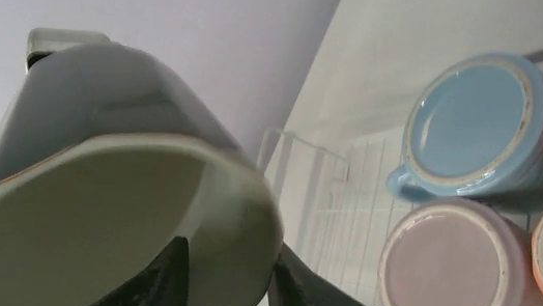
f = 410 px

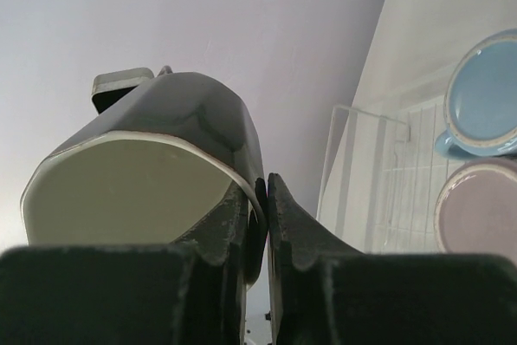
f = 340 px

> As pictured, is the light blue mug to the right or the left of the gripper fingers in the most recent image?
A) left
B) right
B)
